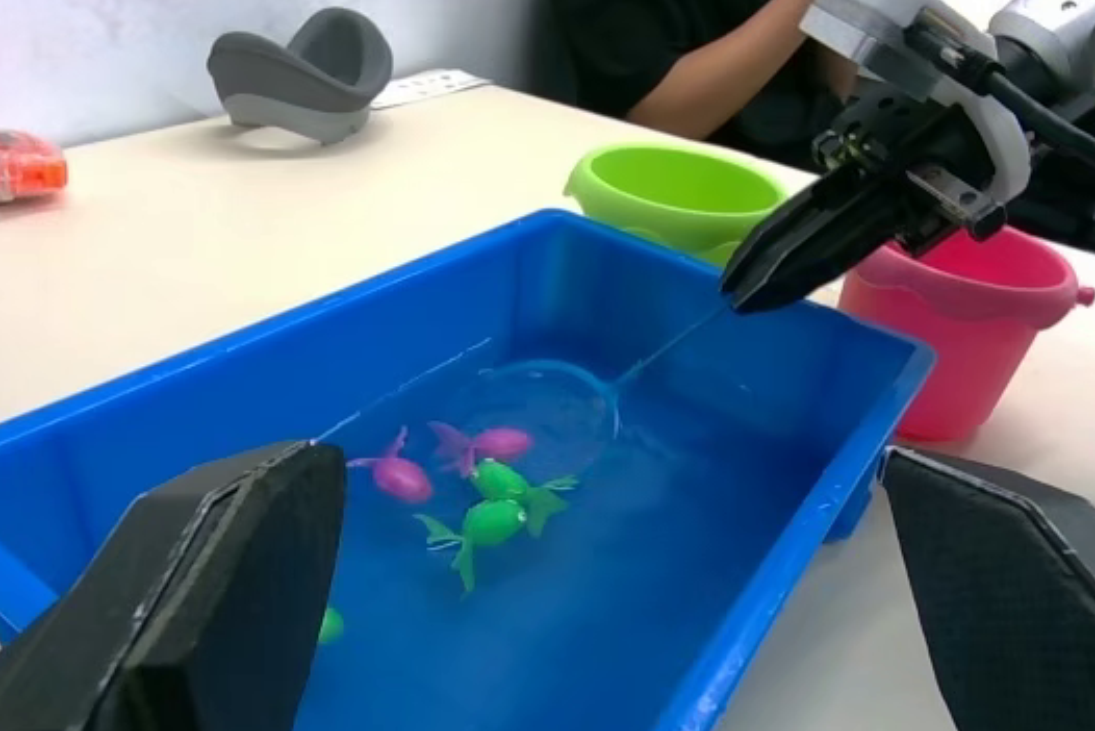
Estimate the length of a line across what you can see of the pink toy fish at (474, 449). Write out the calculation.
Physical span ~ 3.5 cm
Opposite edges: (440, 447), (521, 454)
Apparent span = sqrt((521 - 440)**2 + (454 - 447)**2) = 81 px
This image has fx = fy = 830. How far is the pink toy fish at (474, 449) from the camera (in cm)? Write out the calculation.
Depth = focal length * physical span / apparent span = 830 * 3.5 / 81 = 35.9 cm
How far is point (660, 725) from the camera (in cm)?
17.3
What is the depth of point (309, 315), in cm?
29.1
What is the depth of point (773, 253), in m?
0.330
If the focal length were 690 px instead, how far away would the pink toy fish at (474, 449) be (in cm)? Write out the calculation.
Depth = focal length * physical span / apparent span = 690 * 3.5 / 81 = 29.8 cm
